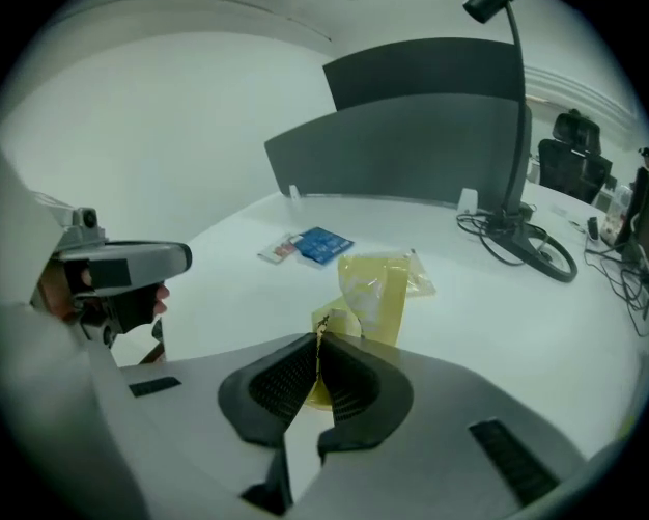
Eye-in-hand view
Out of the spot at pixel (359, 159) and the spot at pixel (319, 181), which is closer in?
the spot at pixel (359, 159)

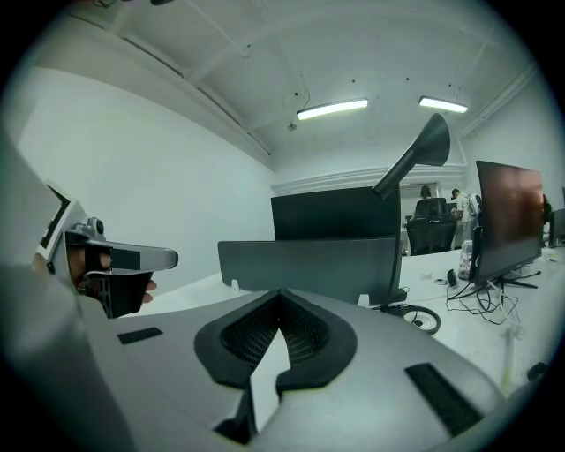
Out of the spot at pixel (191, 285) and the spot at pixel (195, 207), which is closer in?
the spot at pixel (191, 285)

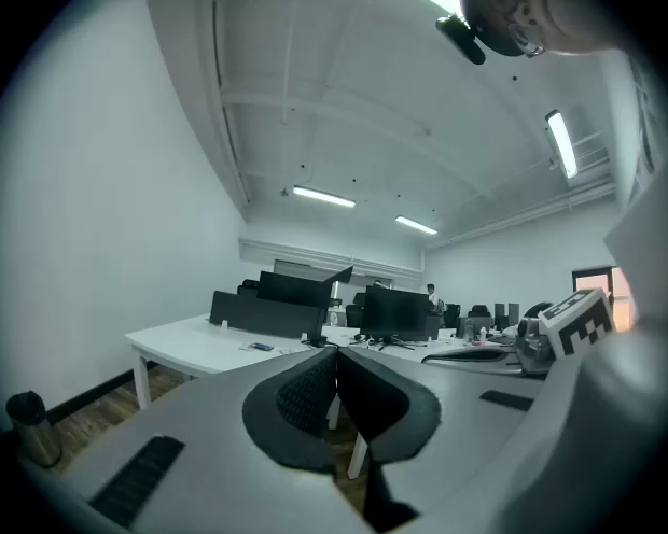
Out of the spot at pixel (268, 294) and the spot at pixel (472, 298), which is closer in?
the spot at pixel (268, 294)

